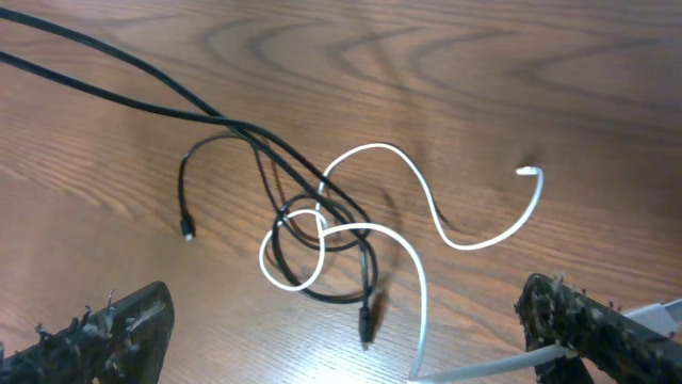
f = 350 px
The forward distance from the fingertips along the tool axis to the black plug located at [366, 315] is 16.8 cm.
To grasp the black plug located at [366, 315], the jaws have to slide right.
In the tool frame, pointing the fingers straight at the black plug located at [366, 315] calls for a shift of 2.5 cm right and 16.3 cm down.
